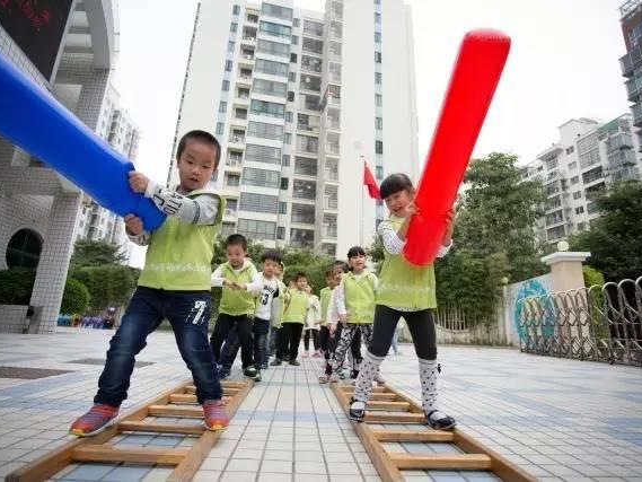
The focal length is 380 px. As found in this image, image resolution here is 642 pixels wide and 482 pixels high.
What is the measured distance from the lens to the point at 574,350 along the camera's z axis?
9700 millimetres

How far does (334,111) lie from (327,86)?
8.56 ft

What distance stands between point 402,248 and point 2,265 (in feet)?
42.3

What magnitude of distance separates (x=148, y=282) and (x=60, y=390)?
7.32 ft

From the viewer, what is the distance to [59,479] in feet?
5.61

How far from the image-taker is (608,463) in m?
2.24

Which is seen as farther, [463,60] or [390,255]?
[390,255]

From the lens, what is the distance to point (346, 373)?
5.78m

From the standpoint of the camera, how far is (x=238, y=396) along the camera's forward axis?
3.30 m

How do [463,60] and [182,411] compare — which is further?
[182,411]

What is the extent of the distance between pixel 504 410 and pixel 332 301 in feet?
8.55

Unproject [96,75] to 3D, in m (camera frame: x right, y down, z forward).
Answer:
(-6.91, -5.11, 11.57)

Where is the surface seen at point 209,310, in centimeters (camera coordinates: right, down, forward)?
(-73, 46, 247)

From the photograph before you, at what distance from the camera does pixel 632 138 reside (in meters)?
42.6

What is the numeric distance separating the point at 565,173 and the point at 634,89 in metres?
23.9

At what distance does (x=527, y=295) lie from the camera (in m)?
13.8

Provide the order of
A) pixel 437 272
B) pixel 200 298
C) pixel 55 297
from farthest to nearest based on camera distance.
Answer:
pixel 437 272
pixel 55 297
pixel 200 298

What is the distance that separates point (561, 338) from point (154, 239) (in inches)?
428

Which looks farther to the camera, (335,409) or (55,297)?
(55,297)

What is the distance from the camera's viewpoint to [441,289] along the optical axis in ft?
56.7

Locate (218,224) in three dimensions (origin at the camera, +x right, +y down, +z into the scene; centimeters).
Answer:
(-69, -12, 255)

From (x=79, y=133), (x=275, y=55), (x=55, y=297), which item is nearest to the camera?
(x=79, y=133)

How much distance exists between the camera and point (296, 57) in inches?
1476
